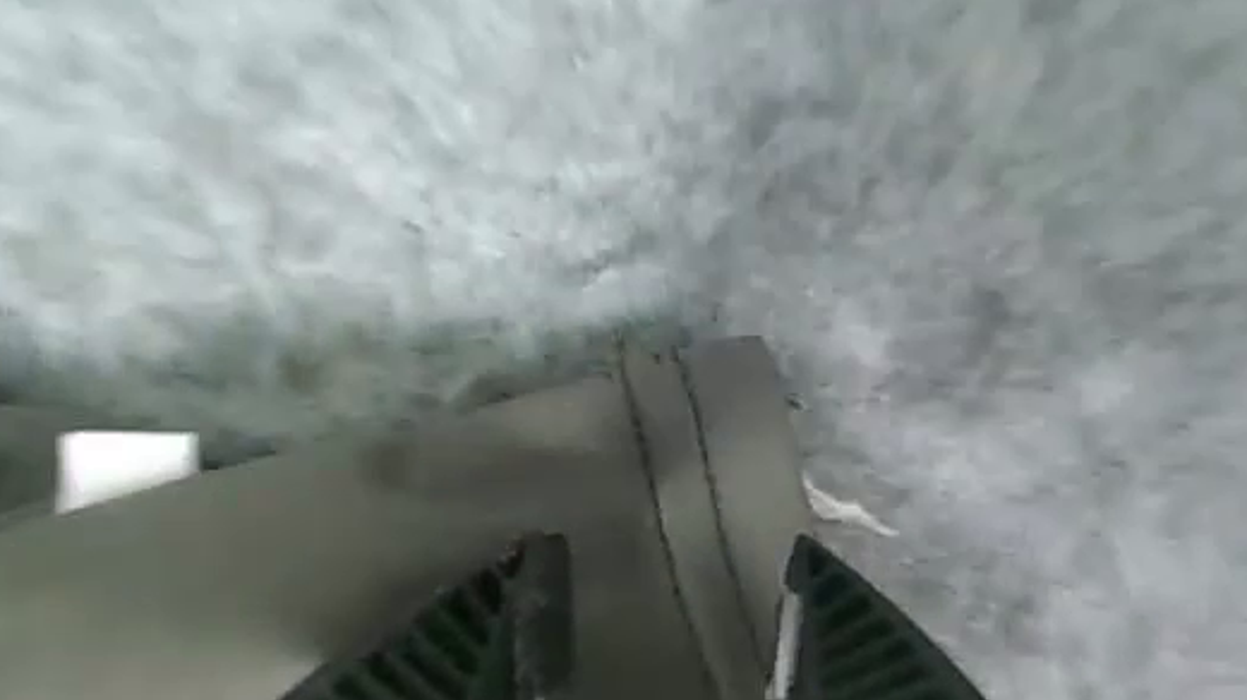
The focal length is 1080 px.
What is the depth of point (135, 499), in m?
0.141
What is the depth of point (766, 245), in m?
0.132
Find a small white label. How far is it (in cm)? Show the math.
Pixel: (123, 466)
Edges: (58, 472), (197, 472)
Span in pixels = 197 - 58 = 139 px
Physical span ≈ 1.8 cm
Depth = focal length × physical span / span in pixels = 1080 × 1.8 / 139 = 14.0 cm
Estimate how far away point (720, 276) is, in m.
0.134
